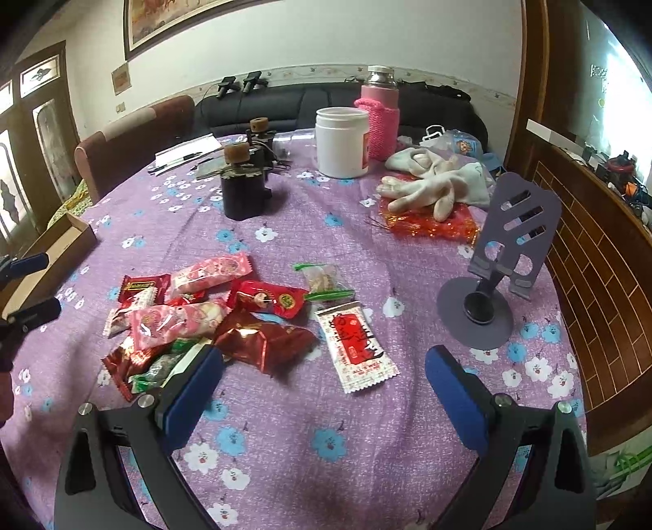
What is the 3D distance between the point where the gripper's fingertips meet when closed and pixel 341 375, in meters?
0.044

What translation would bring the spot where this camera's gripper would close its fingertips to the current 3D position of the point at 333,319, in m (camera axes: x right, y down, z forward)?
(0.006, -0.002, 0.062)

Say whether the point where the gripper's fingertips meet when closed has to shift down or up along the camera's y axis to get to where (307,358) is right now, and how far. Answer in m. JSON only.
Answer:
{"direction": "down", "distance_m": 0.026}

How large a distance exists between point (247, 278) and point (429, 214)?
0.228 m

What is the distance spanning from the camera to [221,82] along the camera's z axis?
1.216 metres

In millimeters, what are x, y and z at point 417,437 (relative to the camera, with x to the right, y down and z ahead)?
(61, 106, 130)

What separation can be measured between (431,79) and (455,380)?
167.1 centimetres

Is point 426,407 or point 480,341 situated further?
point 480,341

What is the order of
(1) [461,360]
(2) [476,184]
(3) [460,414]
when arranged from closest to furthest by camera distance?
(3) [460,414] < (1) [461,360] < (2) [476,184]

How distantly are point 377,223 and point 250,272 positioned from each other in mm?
148

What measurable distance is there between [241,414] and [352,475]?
0.276 feet

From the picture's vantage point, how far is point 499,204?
0.141 m

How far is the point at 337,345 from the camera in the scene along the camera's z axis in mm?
174

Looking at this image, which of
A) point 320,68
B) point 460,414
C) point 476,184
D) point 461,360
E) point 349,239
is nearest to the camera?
point 460,414

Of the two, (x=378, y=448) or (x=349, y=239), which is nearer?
(x=378, y=448)

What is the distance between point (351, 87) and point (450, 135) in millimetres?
648

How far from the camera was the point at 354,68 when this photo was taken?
1137 mm

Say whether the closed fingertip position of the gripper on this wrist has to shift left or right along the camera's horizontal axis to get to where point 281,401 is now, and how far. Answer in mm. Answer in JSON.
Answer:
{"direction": "left", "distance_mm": 31}

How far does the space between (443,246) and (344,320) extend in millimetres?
147

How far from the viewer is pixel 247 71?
122.7 centimetres

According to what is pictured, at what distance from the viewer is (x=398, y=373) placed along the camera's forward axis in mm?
158

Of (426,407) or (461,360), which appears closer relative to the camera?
(426,407)

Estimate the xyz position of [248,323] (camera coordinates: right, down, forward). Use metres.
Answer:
(-0.059, 0.039, 0.187)

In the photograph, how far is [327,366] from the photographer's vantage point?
6.80 inches

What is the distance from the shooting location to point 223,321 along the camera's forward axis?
0.179 meters

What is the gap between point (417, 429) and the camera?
0.134 meters

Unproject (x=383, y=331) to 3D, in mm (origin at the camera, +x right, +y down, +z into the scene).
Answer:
(45, 43, 184)
